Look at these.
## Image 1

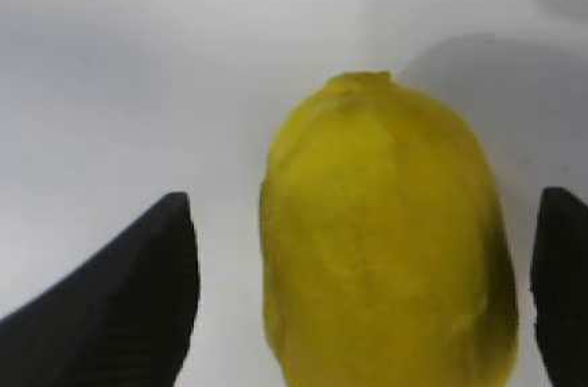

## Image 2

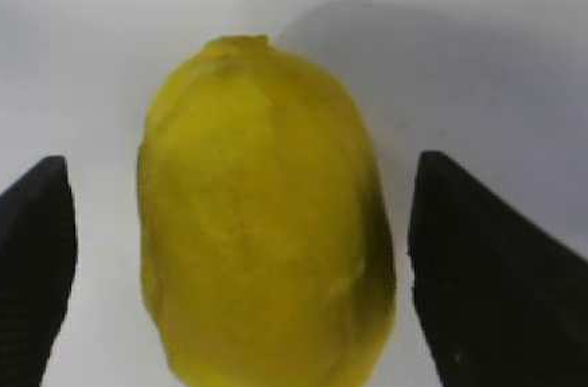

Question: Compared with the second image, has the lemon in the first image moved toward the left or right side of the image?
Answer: Right.

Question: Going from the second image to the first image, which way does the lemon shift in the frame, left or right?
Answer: Right.

